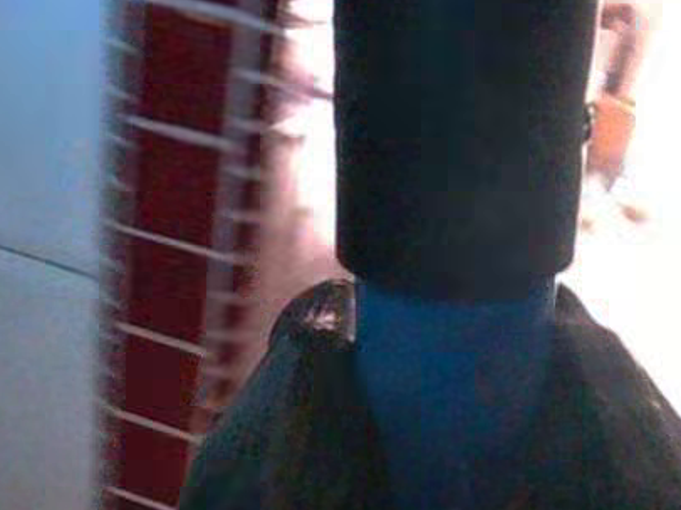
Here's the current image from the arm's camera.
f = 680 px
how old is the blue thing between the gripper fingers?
Can't tell its age from a photo.
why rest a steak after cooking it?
So it keeps more of its juices when cut
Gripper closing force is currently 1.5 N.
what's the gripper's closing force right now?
1.5 N
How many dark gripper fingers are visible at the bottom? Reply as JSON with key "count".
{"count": 2}
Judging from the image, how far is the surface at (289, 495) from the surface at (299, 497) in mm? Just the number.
1
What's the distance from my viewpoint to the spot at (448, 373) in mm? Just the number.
66
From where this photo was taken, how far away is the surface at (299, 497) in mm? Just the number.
62
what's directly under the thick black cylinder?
A blue section is directly under it.
